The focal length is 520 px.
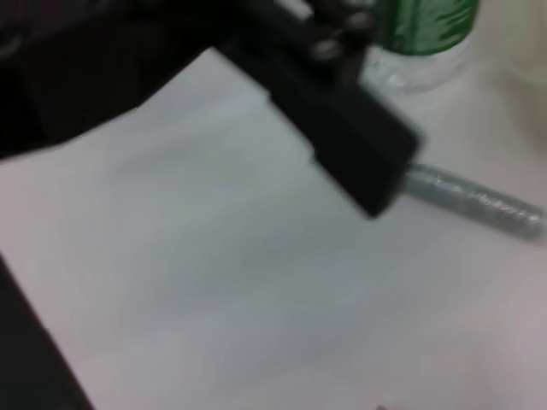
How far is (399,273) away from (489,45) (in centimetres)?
13.5

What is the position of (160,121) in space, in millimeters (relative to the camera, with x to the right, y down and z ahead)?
(-66, -47, 289)

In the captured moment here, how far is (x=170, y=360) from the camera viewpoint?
23.1 centimetres

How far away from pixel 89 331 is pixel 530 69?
25.0 cm

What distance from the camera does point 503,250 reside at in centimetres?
23.3

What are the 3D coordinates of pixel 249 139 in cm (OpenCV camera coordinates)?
(-1.6, -3.6, 27.6)

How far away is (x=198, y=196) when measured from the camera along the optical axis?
26.5 cm

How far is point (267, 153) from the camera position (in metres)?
0.271

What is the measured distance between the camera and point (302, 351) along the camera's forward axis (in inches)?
8.88

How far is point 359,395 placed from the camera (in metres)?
0.215

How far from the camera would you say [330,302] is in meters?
0.233

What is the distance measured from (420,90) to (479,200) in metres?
0.072

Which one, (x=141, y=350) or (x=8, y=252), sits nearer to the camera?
(x=141, y=350)

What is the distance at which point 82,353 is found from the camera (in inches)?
9.38

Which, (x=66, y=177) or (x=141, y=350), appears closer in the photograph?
(x=141, y=350)

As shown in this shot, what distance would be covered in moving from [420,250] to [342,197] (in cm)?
4.5

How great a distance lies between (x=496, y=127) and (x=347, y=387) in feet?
0.477

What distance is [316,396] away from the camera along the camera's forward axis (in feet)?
0.712

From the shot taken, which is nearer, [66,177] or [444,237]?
[444,237]

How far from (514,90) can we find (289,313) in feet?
0.528

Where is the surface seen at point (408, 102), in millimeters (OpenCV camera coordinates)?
(67, -54, 272)
